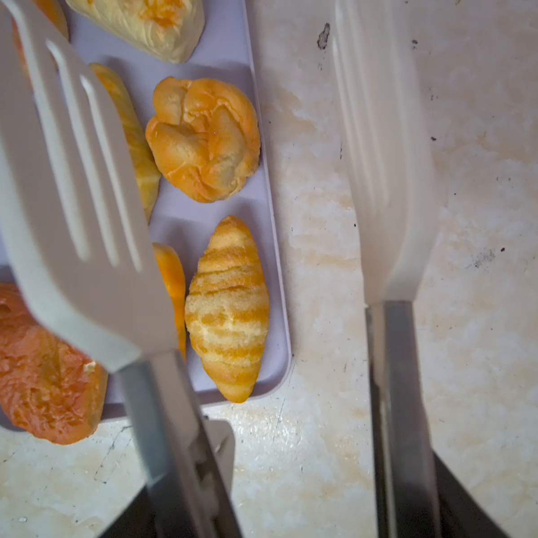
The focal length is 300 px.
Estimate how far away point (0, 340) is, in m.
0.219
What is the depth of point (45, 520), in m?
0.272
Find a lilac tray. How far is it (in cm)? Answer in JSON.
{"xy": [184, 221], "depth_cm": 26.5}
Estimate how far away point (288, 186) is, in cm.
26.7
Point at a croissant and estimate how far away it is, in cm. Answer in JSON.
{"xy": [226, 300], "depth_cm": 22.3}
